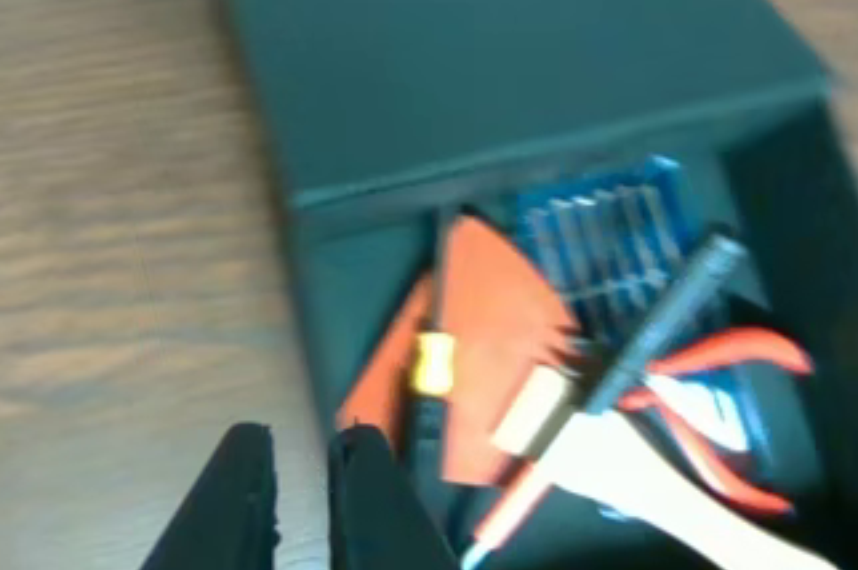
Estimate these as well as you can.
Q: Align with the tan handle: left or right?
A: Right.
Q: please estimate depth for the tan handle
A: Approx. 30.9 cm.
